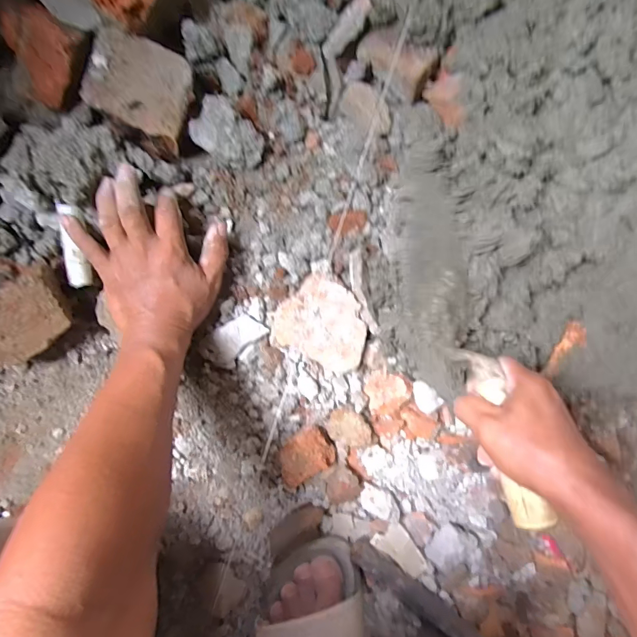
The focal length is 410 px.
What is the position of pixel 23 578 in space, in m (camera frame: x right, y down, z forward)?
(-0.123, 0.108, 0.170)

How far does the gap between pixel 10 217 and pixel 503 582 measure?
23.93 inches

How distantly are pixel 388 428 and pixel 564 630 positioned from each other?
11.49 inches

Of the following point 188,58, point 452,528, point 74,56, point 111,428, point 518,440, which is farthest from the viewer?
point 452,528

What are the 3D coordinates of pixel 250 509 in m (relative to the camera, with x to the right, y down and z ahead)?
(-0.073, 0.204, 0.437)

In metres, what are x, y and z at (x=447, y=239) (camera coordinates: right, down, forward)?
(0.124, -0.077, 0.394)

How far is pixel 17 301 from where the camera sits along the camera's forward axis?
13.03 inches

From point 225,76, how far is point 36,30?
15.2 cm

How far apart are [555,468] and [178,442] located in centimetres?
33.5

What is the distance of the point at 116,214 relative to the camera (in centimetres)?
34.1

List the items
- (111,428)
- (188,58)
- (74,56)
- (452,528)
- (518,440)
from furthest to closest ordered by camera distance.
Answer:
(452,528), (188,58), (74,56), (518,440), (111,428)

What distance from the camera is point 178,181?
1.283 ft

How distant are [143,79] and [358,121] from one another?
0.641 feet

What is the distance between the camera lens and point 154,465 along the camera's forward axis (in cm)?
25.5

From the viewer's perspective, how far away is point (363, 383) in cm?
43.6

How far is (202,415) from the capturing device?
42.2 cm

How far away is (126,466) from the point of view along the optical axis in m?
0.232

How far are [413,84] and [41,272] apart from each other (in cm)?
37.8

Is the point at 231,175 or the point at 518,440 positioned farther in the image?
the point at 231,175

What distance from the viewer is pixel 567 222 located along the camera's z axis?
0.384 m

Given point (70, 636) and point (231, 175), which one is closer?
point (70, 636)

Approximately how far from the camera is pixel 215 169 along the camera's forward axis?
408mm

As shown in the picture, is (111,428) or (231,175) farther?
(231,175)
